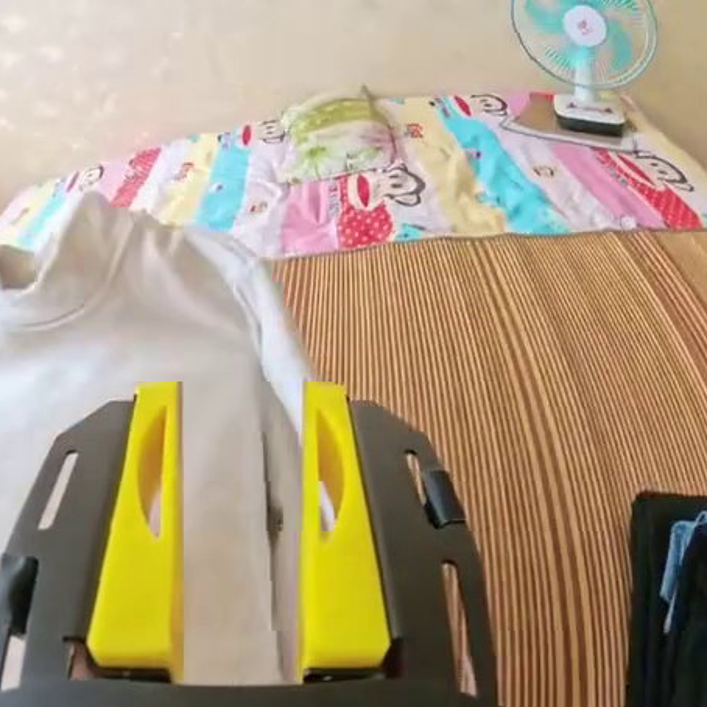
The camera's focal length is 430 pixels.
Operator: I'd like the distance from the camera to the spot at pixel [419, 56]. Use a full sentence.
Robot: The spot at pixel [419, 56] has a depth from the camera of 1.41 meters.
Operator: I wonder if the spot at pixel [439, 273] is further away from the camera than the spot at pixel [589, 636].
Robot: yes
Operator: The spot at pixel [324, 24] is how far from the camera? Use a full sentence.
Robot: Seen from the camera, the spot at pixel [324, 24] lies at a depth of 1.31 meters.
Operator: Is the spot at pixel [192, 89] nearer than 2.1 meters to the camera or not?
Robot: yes
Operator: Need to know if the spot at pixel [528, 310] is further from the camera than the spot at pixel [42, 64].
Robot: no
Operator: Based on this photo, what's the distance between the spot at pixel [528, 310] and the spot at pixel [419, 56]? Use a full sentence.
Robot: A straight line from the spot at pixel [528, 310] to the spot at pixel [419, 56] would be 1.20 meters long.
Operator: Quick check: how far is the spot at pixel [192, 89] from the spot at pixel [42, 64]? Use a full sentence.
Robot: Between the spot at pixel [192, 89] and the spot at pixel [42, 64], the distance is 0.65 meters.
